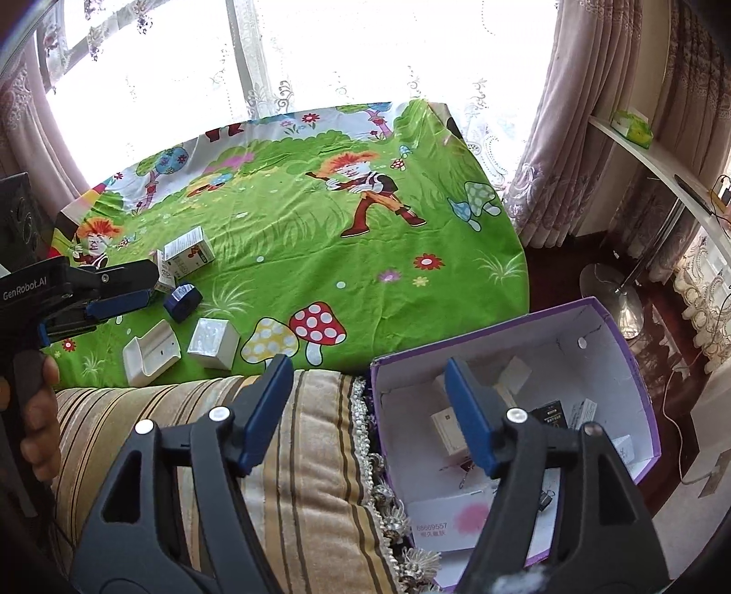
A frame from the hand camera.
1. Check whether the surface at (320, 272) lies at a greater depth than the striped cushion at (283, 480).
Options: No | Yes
Yes
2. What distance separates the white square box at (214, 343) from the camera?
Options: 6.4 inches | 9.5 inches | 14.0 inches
9.5 inches
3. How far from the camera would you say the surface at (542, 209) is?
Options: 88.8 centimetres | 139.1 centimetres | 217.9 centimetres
88.8 centimetres
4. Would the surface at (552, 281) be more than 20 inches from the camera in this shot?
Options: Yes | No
Yes
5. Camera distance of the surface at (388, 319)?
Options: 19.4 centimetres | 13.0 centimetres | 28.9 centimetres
28.9 centimetres
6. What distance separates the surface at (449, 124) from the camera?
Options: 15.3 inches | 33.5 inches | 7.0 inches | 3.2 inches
15.3 inches
